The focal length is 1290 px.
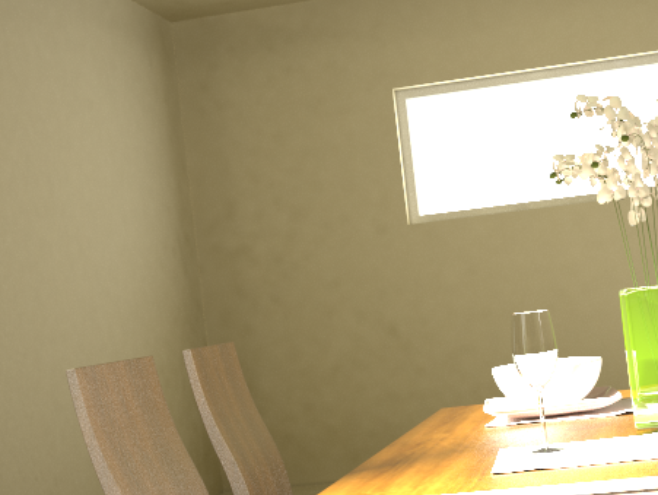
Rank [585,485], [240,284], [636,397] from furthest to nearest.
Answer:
[240,284]
[636,397]
[585,485]

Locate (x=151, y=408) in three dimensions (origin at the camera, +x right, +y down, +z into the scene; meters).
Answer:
(-0.33, 0.30, 2.43)

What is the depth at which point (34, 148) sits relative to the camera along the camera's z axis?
6.18m

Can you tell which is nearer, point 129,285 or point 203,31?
point 129,285

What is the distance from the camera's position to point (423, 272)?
792 cm

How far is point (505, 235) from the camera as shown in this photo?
781cm

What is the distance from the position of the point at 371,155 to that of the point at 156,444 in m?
5.74

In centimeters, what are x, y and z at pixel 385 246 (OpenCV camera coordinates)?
(35, -1, 798)

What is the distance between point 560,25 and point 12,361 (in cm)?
390

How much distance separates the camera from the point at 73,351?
6.32m

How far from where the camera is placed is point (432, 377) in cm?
790

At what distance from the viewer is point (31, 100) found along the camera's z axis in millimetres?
6217

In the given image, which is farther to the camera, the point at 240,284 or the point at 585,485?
the point at 240,284

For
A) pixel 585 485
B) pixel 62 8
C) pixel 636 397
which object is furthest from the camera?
pixel 62 8

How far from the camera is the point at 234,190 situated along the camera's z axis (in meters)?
8.21

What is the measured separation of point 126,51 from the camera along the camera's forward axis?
24.6 feet

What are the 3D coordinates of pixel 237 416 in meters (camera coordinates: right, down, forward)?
(-0.20, 0.38, 2.89)

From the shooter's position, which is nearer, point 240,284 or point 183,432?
point 183,432

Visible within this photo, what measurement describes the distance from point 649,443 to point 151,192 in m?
5.80

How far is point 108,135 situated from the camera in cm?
709

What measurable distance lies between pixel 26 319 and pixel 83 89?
4.88 feet

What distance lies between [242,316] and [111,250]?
1.45 meters

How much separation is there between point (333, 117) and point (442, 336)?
1518 mm
